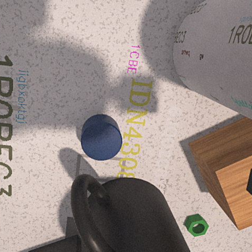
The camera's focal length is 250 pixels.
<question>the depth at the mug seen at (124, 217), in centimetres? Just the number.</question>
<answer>16.1</answer>
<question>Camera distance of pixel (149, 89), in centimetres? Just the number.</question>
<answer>18.6</answer>
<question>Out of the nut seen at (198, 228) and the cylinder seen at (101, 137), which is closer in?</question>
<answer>cylinder</answer>
